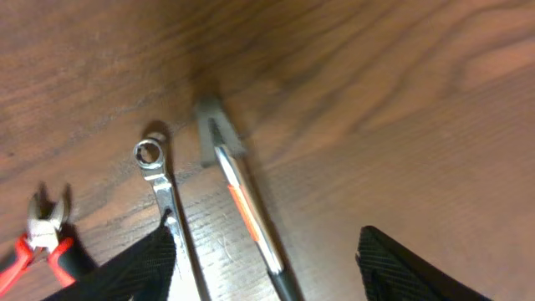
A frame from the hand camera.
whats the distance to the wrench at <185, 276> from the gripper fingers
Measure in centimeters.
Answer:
9.6 centimeters.
